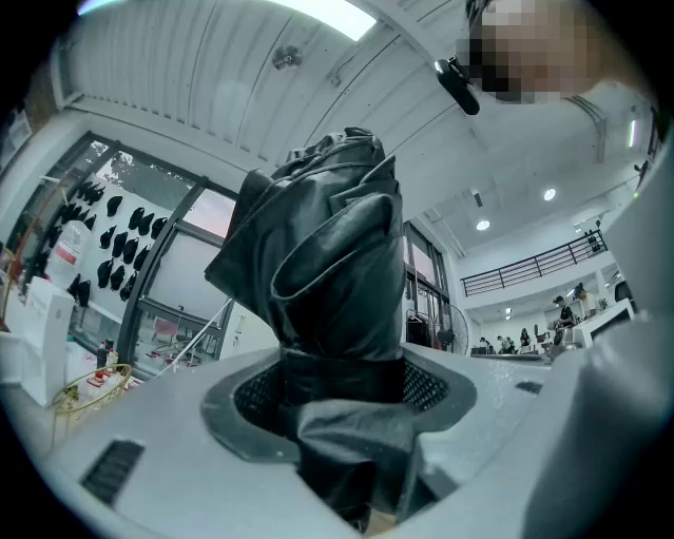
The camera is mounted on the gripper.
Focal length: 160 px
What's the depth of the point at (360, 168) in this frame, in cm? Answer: 8.5 cm.
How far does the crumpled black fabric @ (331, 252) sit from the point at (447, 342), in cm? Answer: 234.6 cm.
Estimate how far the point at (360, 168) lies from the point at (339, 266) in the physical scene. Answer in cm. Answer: 6.1 cm.
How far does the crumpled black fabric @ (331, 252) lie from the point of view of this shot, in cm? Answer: 7.6 cm.
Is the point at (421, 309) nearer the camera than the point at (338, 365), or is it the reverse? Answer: The point at (338, 365).
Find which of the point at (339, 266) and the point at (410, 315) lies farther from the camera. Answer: The point at (410, 315).
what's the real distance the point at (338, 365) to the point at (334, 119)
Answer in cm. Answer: 184.4 cm.
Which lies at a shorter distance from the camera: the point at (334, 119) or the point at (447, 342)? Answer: The point at (334, 119).
